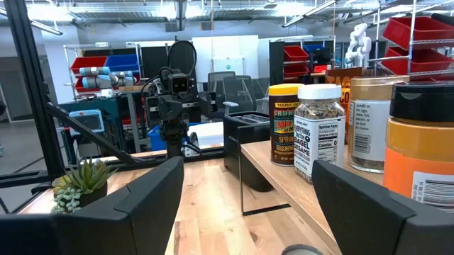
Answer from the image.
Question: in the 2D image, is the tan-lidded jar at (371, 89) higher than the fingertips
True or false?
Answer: true

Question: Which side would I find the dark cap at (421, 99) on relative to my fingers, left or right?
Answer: right

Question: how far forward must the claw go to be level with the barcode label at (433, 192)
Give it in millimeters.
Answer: 18mm

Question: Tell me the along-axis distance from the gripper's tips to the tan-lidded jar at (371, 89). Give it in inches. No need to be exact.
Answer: 6in

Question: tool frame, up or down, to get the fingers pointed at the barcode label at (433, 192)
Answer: down

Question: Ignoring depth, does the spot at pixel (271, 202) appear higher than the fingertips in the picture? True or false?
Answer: false

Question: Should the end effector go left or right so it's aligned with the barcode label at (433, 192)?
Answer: right

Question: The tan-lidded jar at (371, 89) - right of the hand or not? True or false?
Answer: true

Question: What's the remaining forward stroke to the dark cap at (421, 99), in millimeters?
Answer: 34mm

